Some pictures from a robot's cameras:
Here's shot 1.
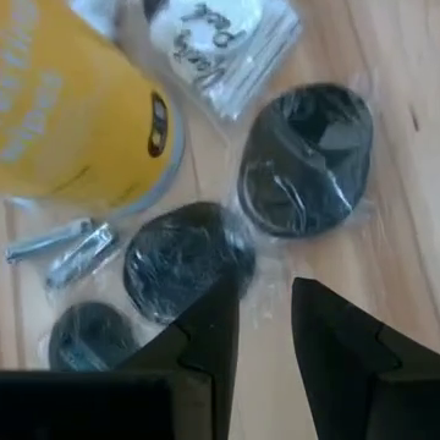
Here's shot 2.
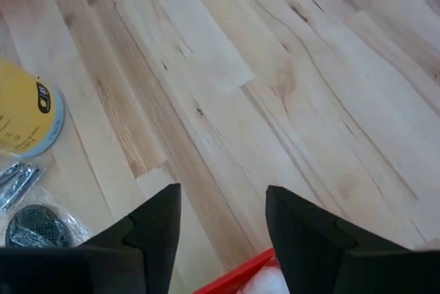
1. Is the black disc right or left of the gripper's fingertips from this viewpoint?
Left
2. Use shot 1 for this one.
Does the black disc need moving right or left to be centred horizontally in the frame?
Left
